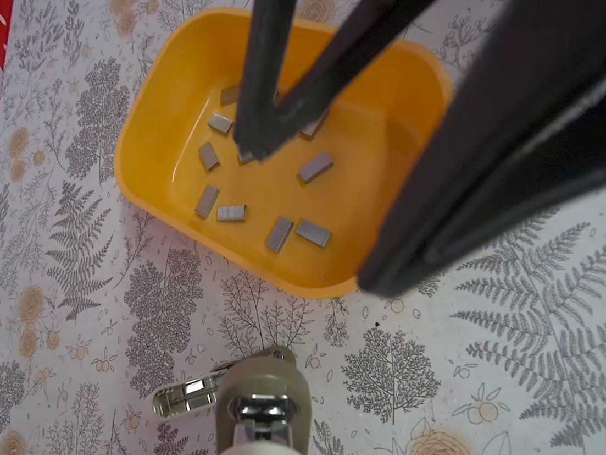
<question>How far back from the lens is the spot at [4, 199] (cm)? Answer in a sentence.</question>
<answer>Along the camera's viewing axis, the spot at [4, 199] is 44.3 centimeters out.</answer>
<question>What's the depth of the spot at [150, 216] in this frame (cm)? Answer in a sentence.</question>
<answer>The spot at [150, 216] sits 36.2 centimeters from the camera.</answer>
<question>What's the distance from my viewpoint to the spot at [166, 77] (cm)? Answer in a sentence.</question>
<answer>The image puts the spot at [166, 77] at a depth of 32.8 centimeters.</answer>
<question>So how far away from us is the spot at [157, 181] in this picture (cm)? Answer in a sentence.</question>
<answer>The image puts the spot at [157, 181] at a depth of 34.1 centimeters.</answer>
